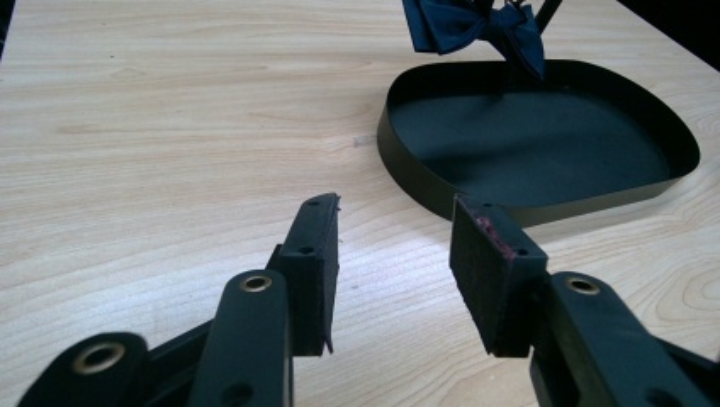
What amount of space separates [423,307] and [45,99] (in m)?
0.28

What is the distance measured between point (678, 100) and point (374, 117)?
1.294 ft

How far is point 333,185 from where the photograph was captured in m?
0.25

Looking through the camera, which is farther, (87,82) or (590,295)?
(87,82)

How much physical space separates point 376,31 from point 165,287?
32.2 centimetres

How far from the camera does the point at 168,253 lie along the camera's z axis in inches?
7.76

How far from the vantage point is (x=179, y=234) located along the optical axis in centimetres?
20.5

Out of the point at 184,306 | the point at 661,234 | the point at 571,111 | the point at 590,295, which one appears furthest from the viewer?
the point at 571,111

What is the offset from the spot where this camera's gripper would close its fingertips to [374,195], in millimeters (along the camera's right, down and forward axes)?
(0, -13, 138)

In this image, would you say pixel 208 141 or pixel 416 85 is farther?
pixel 416 85

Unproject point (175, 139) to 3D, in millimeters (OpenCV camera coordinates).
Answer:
(-123, -43, 244)

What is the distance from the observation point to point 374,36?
37.9 centimetres

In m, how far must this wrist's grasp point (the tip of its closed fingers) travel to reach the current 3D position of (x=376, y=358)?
0.10

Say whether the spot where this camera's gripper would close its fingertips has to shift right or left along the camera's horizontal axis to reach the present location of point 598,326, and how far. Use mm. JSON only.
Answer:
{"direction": "right", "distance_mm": 27}

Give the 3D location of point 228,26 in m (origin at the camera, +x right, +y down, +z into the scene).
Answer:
(-0.121, -0.163, 0.335)

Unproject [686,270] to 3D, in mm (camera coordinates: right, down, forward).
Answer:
(241, 49, 270)

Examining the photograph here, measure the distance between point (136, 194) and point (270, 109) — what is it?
11.3 centimetres

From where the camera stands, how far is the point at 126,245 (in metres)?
0.20

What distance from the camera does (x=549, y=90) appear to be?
379 millimetres

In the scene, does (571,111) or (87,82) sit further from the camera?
(571,111)

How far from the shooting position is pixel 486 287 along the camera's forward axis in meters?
0.08

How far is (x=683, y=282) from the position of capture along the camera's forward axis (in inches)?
10.29

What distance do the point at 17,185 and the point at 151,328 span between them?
117mm

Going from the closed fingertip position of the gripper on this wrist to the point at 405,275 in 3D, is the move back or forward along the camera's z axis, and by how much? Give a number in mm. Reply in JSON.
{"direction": "forward", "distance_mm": 106}

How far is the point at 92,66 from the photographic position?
0.27m

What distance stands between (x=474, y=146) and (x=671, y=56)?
17.35 inches

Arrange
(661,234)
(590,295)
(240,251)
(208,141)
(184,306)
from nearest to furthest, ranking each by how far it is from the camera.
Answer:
1. (590,295)
2. (184,306)
3. (240,251)
4. (208,141)
5. (661,234)
